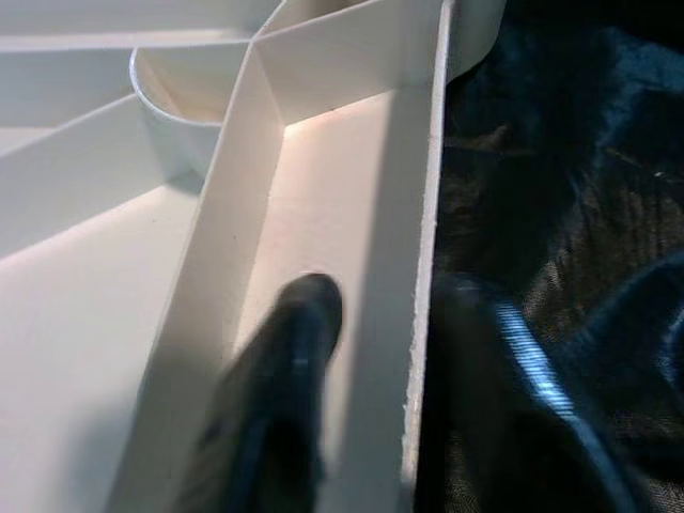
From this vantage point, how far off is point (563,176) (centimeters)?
about 12.0 centimeters
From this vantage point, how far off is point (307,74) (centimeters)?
about 15.2 centimeters
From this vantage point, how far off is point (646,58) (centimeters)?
about 13.7 centimeters
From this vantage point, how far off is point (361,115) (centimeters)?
about 16.9 centimeters
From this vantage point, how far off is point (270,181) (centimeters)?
about 15.0 centimeters
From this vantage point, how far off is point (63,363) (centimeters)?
about 13.5 centimeters
